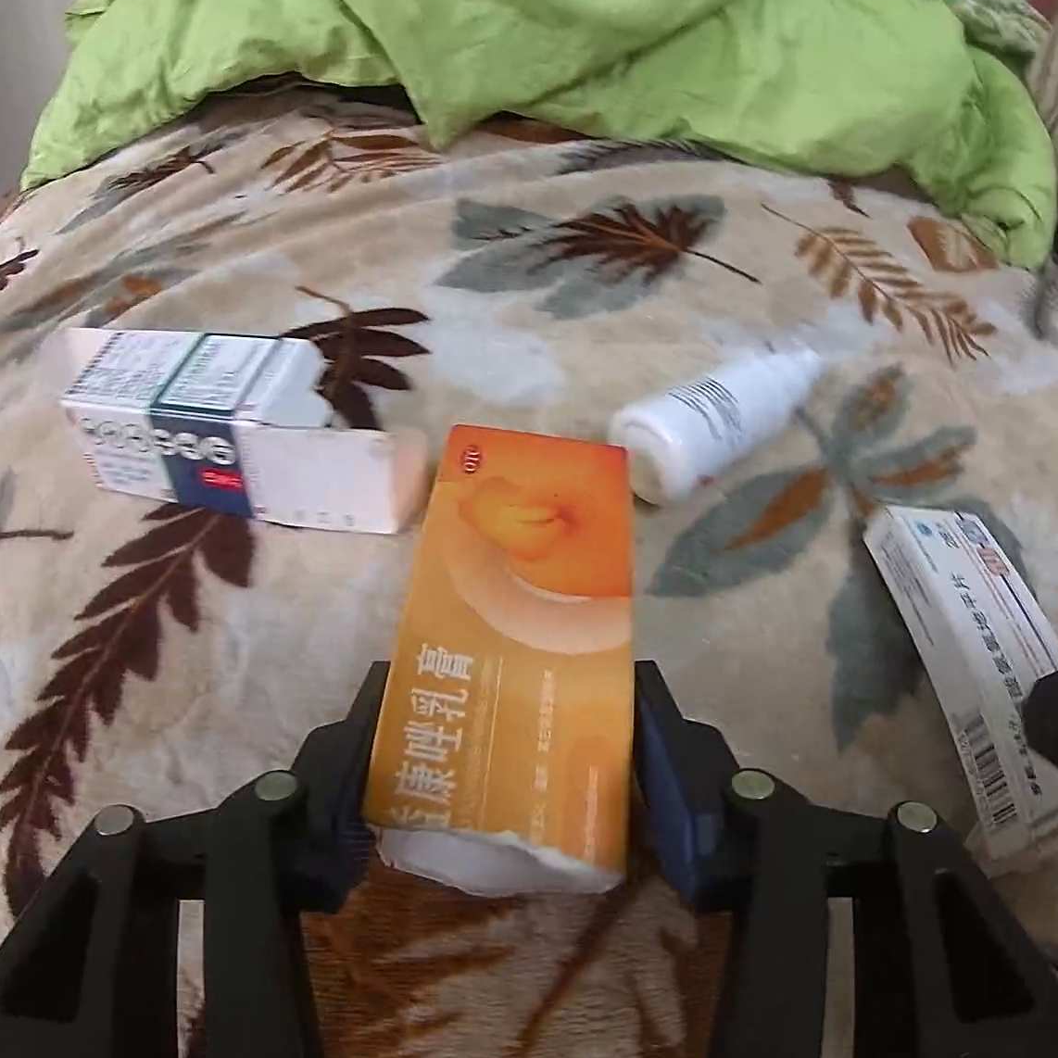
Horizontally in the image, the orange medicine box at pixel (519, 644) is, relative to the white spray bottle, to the left.
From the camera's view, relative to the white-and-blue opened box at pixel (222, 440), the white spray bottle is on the right.
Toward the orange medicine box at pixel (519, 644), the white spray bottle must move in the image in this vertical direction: down.
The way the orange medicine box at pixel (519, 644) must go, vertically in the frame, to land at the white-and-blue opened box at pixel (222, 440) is up.
